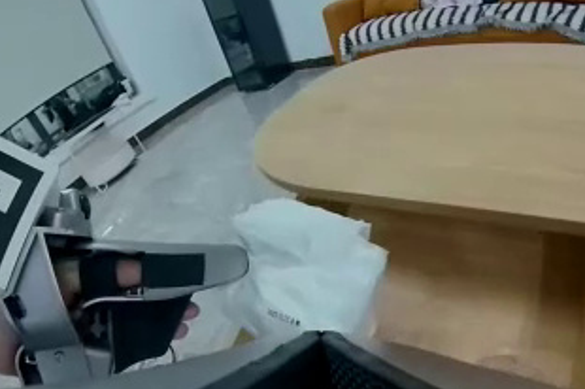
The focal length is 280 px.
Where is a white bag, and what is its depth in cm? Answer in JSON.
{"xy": [316, 274], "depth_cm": 18.1}
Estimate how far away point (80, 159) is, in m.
1.84
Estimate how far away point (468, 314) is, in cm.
25.5
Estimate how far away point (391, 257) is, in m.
0.33
